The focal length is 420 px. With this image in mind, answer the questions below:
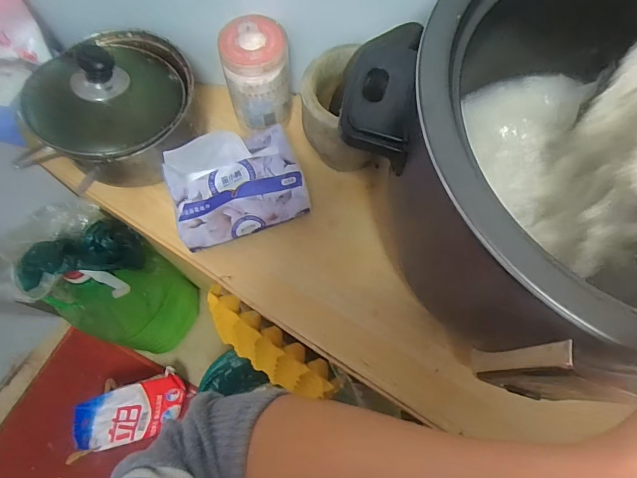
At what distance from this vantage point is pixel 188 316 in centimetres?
118.6

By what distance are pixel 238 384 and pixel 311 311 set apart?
0.661 meters

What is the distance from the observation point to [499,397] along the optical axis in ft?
1.384

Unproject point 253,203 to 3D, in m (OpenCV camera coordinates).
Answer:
(-0.071, -0.038, 0.457)

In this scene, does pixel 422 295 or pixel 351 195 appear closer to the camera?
pixel 422 295

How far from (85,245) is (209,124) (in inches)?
15.88

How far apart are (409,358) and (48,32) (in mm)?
576

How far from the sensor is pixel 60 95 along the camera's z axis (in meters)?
0.443

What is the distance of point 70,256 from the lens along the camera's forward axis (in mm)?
744

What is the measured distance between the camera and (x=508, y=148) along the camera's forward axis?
406 millimetres

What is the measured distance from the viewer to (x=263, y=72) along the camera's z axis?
0.440 m

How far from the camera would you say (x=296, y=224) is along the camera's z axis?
1.627ft

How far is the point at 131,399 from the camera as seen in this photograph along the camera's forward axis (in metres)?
1.018

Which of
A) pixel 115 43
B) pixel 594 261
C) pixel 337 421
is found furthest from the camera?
pixel 115 43

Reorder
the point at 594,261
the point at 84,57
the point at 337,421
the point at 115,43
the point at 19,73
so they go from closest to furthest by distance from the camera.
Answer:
the point at 337,421 → the point at 594,261 → the point at 84,57 → the point at 115,43 → the point at 19,73

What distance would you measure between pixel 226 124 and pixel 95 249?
16.08 inches

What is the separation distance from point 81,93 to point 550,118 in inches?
18.28

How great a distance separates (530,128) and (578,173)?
6.9cm

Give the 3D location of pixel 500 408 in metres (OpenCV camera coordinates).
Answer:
(0.174, 0.163, 0.419)

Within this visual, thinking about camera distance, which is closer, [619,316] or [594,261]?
[619,316]

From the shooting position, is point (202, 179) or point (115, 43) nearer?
point (202, 179)

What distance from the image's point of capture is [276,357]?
0.754m

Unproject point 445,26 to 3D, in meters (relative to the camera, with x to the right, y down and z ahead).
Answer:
(0.082, -0.138, 0.281)
